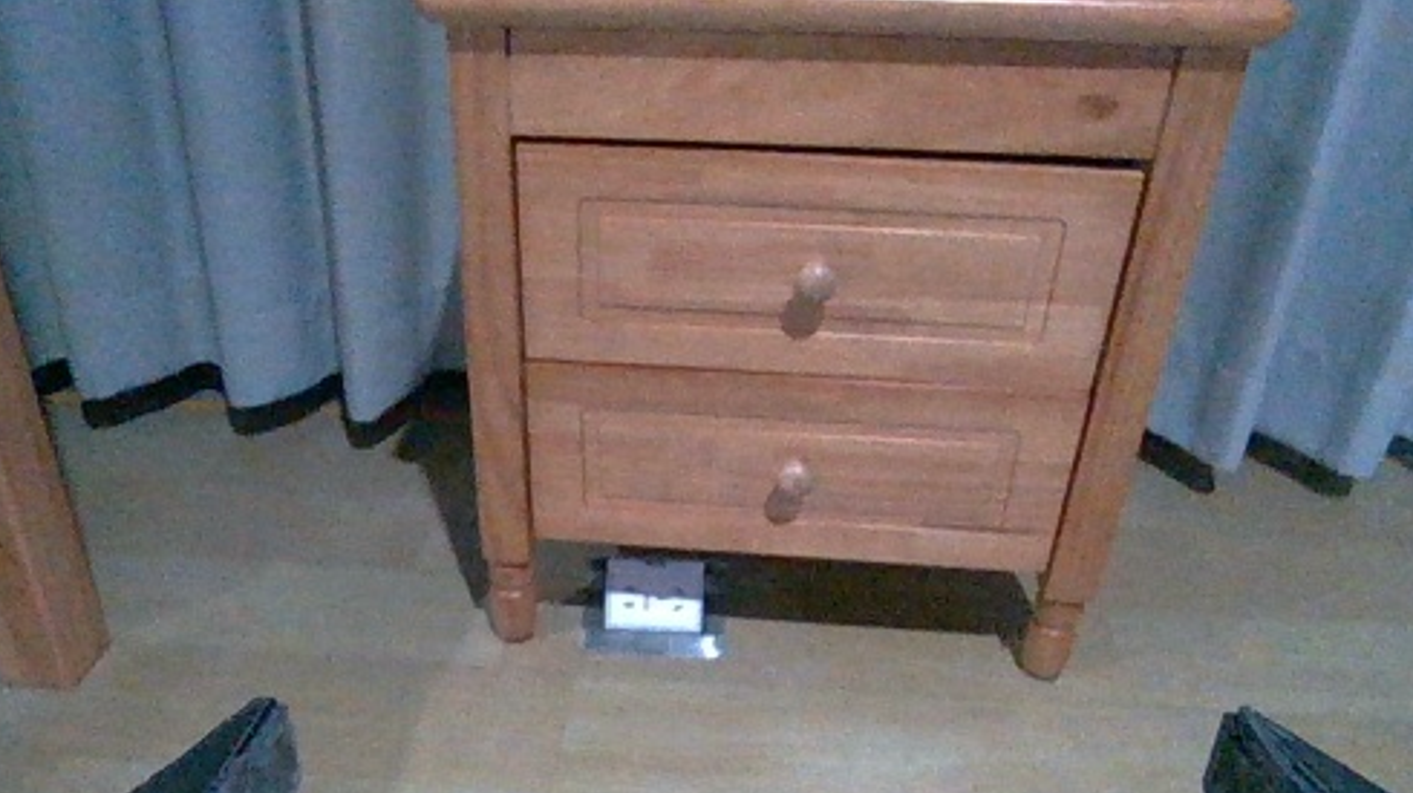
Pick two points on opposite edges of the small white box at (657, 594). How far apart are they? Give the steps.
Real span ~ 7.9 cm
Endpoints: (604, 594), (702, 594)
Span in pixels = 702 - 604 = 98 px
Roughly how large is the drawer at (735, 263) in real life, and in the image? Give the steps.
Real span ~ 35.4 cm
Endpoints: (524, 253), (1117, 283)
Span in pixels = sqrt((1117 - 524)**2 + (283 - 253)**2) = 594 px
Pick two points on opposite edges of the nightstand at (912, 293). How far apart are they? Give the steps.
Real span ~ 42.5 cm
Endpoints: (464, 268), (1175, 308)
Span in pixels = sqrt((1175 - 464)**2 + (308 - 268)**2) = 712 px
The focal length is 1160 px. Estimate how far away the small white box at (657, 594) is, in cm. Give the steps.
Depth = focal length * real span / span in pixels = 1160 * 7.9 / 98 = 93.5 cm
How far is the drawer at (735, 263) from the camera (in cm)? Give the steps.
Depth = focal length * real span / span in pixels = 1160 * 35.4 / 594 = 69.1 cm
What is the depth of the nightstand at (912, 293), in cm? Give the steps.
Depth = focal length * real span / span in pixels = 1160 * 42.5 / 712 = 69.2 cm
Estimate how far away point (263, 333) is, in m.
1.040
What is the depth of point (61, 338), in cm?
104.6
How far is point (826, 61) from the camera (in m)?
0.623
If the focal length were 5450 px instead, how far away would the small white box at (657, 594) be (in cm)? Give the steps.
Depth = focal length * real span / span in pixels = 5450 * 7.9 / 98 = 439.3 cm
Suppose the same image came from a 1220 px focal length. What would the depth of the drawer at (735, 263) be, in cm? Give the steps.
Depth = focal length * real span / span in pixels = 1220 * 35.4 / 594 = 72.7 cm
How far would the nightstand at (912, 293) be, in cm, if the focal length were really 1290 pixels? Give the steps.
Depth = focal length * real span / span in pixels = 1290 * 42.5 / 712 = 77.0 cm
